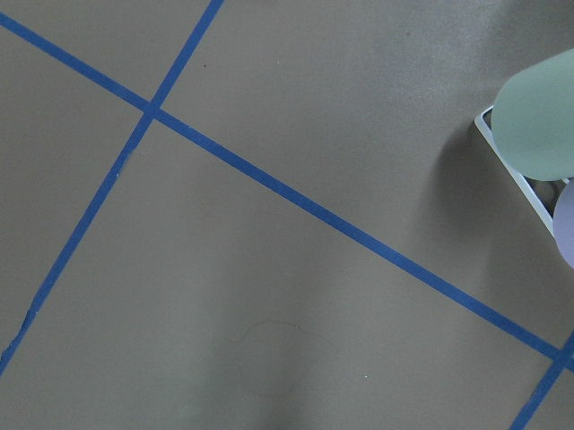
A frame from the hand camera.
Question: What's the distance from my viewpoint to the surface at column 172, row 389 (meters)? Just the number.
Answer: 0.351

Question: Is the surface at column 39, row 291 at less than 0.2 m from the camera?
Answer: nope

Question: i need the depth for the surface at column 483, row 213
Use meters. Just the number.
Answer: 0.330

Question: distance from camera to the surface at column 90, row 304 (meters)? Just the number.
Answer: 0.358

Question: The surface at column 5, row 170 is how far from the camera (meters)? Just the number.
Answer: 0.366

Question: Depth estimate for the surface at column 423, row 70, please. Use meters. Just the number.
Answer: 0.336

